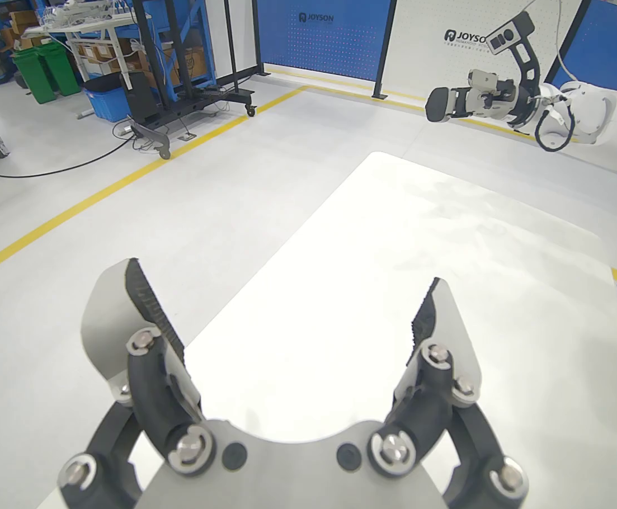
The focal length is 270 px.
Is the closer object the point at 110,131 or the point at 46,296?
the point at 46,296

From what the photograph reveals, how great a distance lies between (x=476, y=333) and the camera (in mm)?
409

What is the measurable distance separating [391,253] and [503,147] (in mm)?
2550

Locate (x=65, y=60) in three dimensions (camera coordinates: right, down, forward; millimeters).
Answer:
(-2694, -2170, 2705)

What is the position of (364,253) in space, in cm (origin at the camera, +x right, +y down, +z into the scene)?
(10.3, -0.1, 50.1)

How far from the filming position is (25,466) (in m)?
0.652

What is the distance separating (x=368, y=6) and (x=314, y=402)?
3.370 m

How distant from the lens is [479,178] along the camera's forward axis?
195.1cm

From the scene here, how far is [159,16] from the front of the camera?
1.985m

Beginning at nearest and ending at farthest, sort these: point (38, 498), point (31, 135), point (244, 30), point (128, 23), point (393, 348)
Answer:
point (393, 348) < point (38, 498) < point (128, 23) < point (31, 135) < point (244, 30)

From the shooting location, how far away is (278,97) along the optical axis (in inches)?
112.74

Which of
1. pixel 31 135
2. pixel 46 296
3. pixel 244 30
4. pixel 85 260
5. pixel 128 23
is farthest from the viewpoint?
pixel 244 30

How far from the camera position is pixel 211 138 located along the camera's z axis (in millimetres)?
2150

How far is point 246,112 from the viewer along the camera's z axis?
2.531 metres

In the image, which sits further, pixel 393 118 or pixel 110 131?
pixel 393 118

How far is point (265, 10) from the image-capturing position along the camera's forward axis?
9.706 feet

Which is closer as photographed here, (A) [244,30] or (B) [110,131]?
(B) [110,131]

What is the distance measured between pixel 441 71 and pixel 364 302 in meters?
2.987

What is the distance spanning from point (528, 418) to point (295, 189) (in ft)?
5.118

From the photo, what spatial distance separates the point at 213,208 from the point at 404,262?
1.298 m

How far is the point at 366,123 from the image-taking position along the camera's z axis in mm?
2494

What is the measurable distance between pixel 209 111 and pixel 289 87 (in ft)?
3.523

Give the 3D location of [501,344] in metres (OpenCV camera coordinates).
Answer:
(0.292, 0.135, 0.400)
